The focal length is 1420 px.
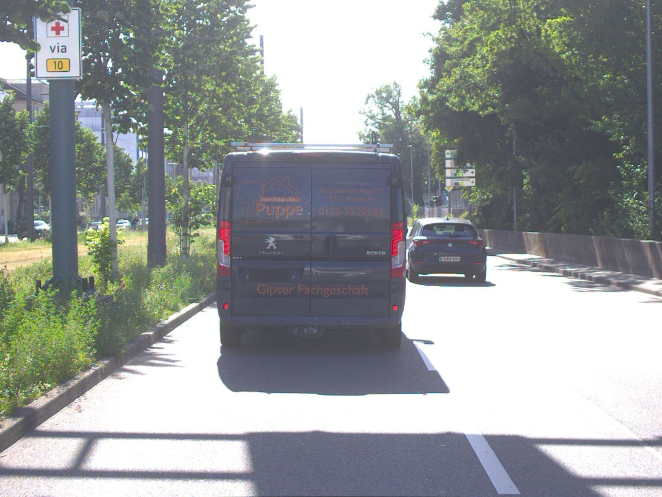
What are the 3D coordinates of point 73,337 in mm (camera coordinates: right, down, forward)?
(-2163, 742, 11910)

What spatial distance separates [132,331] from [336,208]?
2.40 meters

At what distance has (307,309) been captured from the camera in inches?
571

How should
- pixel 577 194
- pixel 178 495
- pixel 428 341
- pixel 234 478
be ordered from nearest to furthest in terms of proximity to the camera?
1. pixel 178 495
2. pixel 234 478
3. pixel 428 341
4. pixel 577 194

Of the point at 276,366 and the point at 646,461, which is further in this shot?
the point at 276,366

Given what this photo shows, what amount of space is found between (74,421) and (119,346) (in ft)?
11.0

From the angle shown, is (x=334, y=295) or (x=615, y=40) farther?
(x=615, y=40)

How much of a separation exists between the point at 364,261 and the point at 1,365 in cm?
530

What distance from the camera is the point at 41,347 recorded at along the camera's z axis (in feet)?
37.2

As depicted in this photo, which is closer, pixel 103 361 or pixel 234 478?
pixel 234 478

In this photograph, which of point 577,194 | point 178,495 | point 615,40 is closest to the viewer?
point 178,495

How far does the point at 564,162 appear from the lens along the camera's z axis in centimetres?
4786

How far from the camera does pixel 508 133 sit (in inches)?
2711

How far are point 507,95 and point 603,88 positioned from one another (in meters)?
12.3

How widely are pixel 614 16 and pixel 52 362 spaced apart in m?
27.1

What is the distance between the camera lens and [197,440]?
938cm

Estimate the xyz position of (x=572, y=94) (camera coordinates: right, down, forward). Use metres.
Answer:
(8.52, -5.39, 50.00)

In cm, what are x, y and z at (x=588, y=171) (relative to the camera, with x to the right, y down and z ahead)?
(805, -239, 4439)

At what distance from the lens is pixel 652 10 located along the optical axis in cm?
3560

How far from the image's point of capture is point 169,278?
2199 centimetres

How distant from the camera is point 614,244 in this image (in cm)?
3732

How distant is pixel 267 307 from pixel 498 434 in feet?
16.6

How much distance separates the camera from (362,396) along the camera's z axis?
11.7 metres
